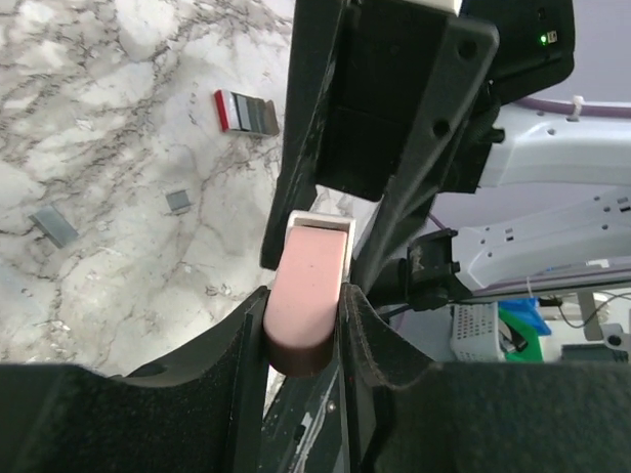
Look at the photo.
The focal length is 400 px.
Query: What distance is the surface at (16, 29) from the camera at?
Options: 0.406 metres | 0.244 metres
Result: 0.244 metres
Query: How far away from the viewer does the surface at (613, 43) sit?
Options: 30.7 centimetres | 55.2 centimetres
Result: 55.2 centimetres
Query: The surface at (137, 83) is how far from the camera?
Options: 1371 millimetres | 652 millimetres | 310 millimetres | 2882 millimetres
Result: 310 millimetres
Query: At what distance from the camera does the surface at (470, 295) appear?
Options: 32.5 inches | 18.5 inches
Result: 18.5 inches
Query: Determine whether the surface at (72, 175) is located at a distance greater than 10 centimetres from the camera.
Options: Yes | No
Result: Yes
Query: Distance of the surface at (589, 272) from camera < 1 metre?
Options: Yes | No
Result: Yes
